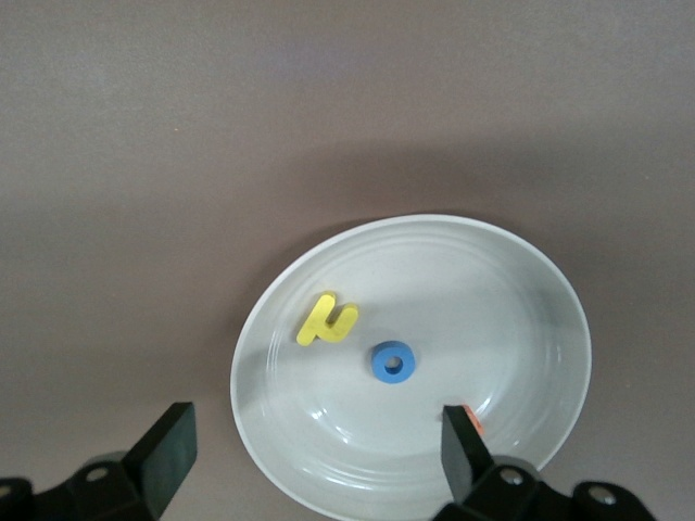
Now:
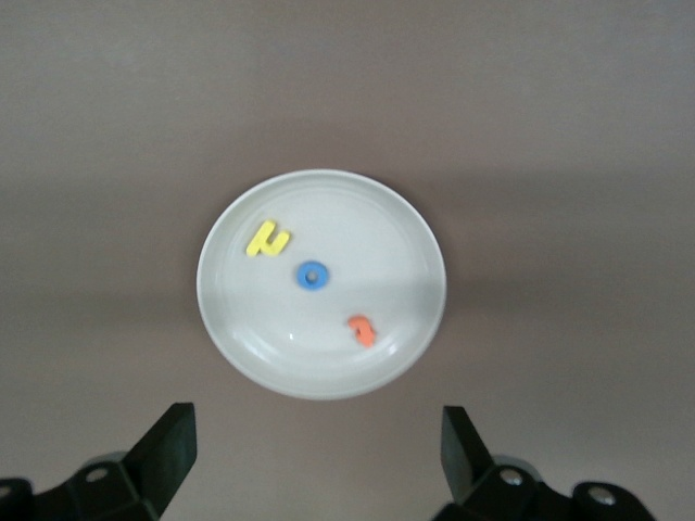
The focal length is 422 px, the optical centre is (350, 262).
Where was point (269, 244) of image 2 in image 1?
[330, 326]
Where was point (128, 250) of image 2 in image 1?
[125, 349]
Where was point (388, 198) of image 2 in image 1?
[506, 246]
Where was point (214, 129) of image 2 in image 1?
[236, 168]
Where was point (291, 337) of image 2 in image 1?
[364, 443]
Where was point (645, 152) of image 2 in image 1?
out of view
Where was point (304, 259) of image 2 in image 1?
[380, 341]
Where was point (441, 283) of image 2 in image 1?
[585, 360]
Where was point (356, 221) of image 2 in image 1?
[453, 281]
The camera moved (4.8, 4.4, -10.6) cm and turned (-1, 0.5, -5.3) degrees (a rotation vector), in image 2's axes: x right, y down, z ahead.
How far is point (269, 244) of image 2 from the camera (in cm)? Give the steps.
In image 1: (330, 326)
Lens distortion: small
Without the rotation = (330, 326) rotated by (1, -0.5, 5.3) degrees = (321, 316)
Parallax in y = 316 − 244 = 72 px
Pixels from centre = 316 − 262 = 54 px
Depth = (focal length × move down − pixels from centre × move ahead) / parallax = (422 × 4.4 − 54 × (-10.6)) / 72 = (1856.8 − (-572.4)) / 72 = 2429.2 / 72 = 33.7 cm
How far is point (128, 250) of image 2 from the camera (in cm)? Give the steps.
In image 1: (125, 349)
Lens distortion: small
Without the rotation = (125, 349) rotated by (1, -0.5, 5.3) degrees = (114, 320)
Parallax in y = 320 − 250 = 70 px
Pixels from centre = 320 − 262 = 58 px
Depth = (focal length × move down − pixels from centre × move ahead) / parallax = (422 × 4.4 − 58 × (-10.6)) / 70 = (1856.8 − (-614.8)) / 70 = 2471.6 / 70 = 35.3 cm
